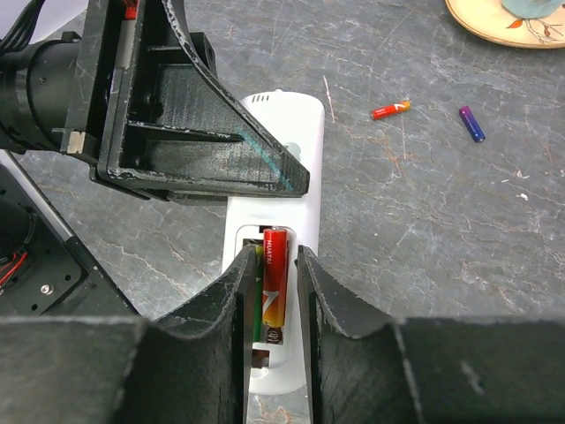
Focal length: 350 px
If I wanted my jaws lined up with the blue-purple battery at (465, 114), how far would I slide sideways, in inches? 8.2 inches right.
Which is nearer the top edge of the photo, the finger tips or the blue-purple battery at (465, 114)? The blue-purple battery at (465, 114).
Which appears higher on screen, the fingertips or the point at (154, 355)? The fingertips.
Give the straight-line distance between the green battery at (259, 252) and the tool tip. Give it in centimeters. Approx. 0.8 centimeters.
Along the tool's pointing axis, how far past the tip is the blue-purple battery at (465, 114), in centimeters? Approx. 23.8 centimeters.
